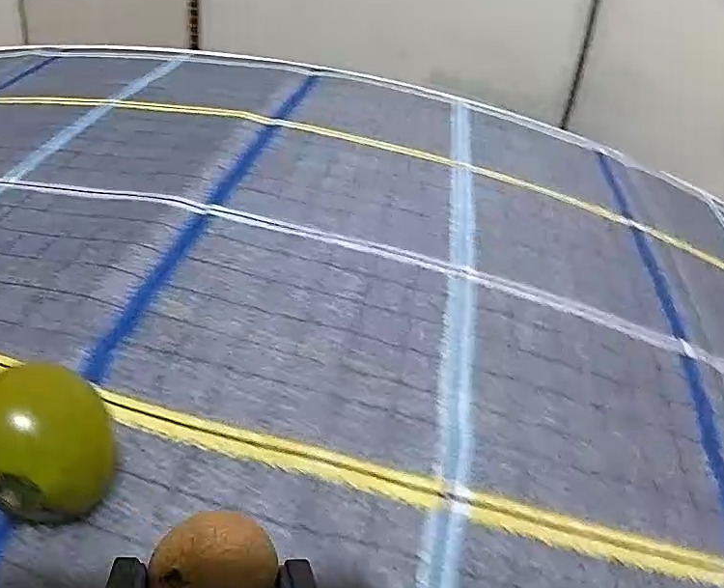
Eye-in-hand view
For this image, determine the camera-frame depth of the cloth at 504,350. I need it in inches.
7.9 inches
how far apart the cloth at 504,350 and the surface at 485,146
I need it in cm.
19.3 centimetres
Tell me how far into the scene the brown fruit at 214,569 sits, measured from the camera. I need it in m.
0.097 metres
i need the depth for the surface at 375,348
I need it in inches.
7.4 inches
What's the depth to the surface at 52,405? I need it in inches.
4.2 inches
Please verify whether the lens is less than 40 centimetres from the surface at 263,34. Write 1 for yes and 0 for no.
0
